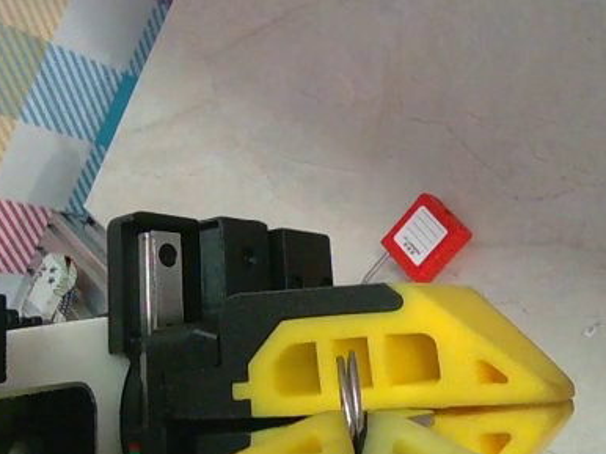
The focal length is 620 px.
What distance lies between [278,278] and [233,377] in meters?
0.049

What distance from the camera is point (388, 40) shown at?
0.453 metres

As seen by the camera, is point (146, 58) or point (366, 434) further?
point (146, 58)

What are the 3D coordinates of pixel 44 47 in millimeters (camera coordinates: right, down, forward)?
(-258, -180, 633)

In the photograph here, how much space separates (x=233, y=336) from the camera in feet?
0.439

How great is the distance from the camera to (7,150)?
0.654 metres

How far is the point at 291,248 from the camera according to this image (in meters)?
0.180

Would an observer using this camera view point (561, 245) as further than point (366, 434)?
Yes

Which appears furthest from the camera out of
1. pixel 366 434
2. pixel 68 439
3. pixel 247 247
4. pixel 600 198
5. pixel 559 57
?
pixel 559 57

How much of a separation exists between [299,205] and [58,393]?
0.375m

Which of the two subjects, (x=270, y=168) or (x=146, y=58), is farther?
(x=146, y=58)

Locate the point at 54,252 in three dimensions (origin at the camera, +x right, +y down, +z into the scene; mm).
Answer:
(-275, 28, 704)

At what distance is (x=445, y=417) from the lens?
4.75 inches

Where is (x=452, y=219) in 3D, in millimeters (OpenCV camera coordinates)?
(94, -5, 379)

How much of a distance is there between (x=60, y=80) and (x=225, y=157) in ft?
0.764

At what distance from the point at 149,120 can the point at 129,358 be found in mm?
505

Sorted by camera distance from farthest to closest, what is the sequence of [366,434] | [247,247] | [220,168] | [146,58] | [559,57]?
[146,58] > [220,168] > [559,57] > [247,247] > [366,434]

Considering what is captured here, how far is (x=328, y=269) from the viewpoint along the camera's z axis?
19.1 centimetres

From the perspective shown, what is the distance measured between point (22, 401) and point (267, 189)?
16.11 inches

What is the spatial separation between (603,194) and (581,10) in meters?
0.116

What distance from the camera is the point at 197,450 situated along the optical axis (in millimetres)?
140

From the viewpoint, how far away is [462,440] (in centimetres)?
12.0

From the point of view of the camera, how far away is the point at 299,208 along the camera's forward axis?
0.483 meters
